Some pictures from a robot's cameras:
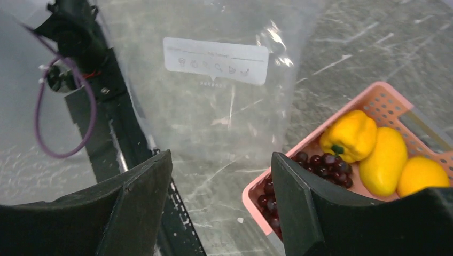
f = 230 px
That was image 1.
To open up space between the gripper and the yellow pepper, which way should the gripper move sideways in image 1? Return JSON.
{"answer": "left"}
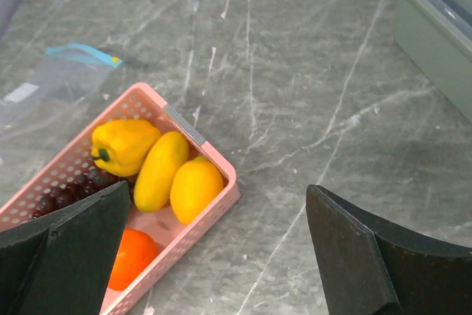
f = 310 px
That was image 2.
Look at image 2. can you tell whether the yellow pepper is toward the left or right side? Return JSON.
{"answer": "left"}
